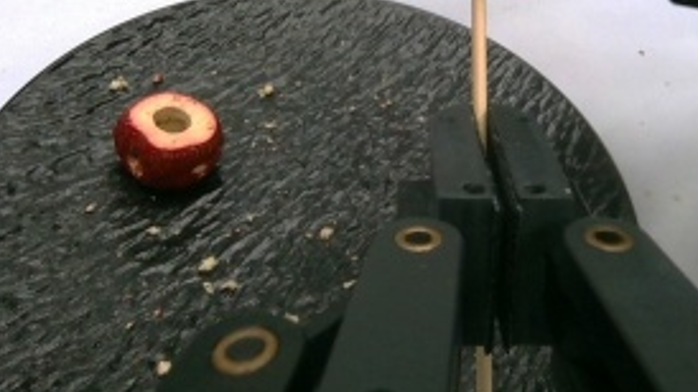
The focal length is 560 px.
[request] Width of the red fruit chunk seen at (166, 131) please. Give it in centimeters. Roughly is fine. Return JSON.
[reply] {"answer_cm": 3}
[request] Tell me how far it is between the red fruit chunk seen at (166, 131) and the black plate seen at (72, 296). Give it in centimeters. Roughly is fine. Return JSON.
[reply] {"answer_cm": 5}
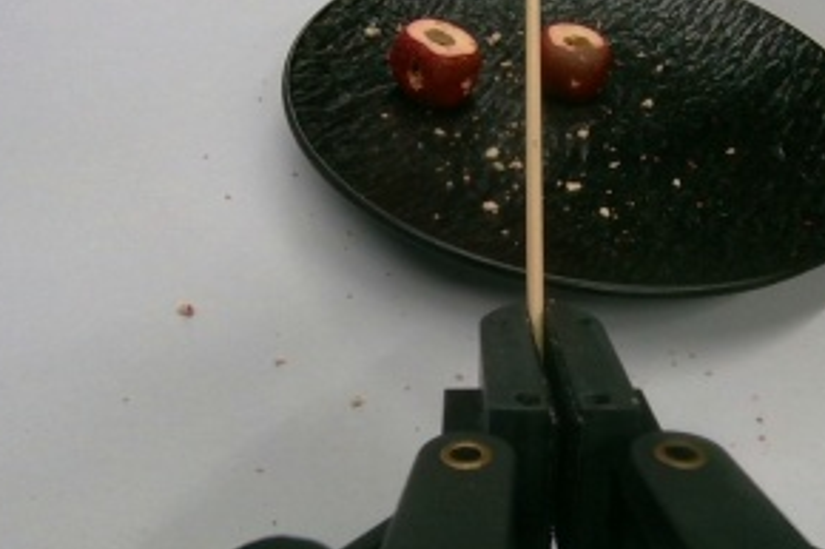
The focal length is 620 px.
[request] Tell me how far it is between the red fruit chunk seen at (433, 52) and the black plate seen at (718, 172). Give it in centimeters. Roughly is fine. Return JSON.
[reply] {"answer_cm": 10}
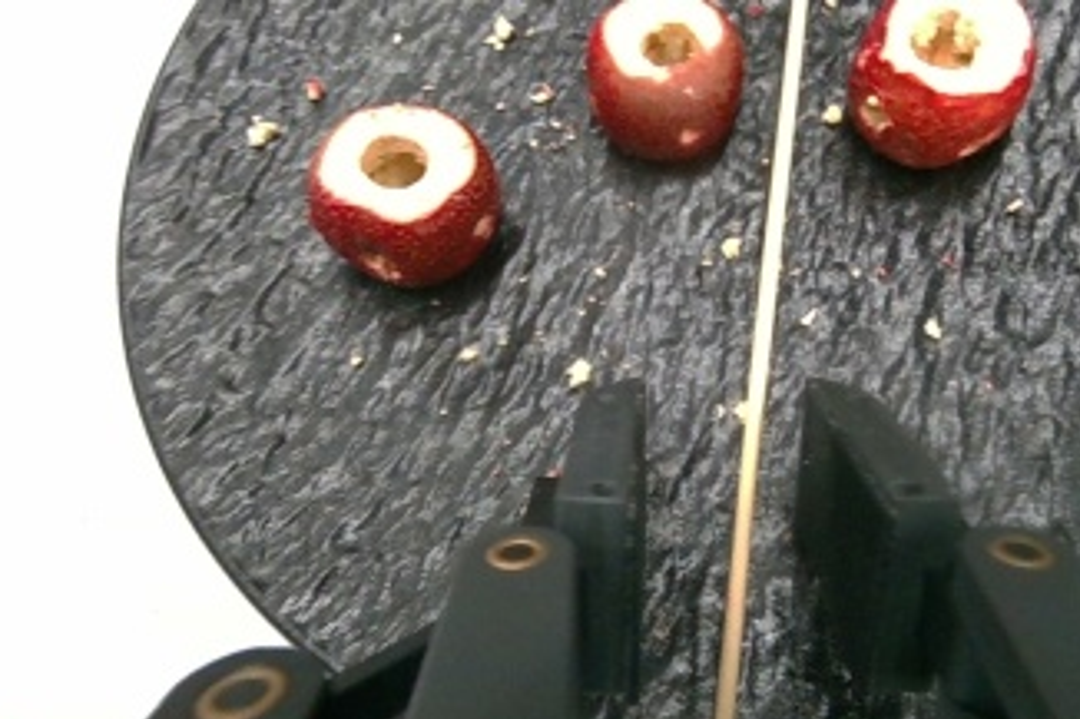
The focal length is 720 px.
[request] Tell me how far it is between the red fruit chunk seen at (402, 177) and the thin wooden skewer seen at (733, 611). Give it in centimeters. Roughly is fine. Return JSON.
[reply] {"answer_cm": 9}
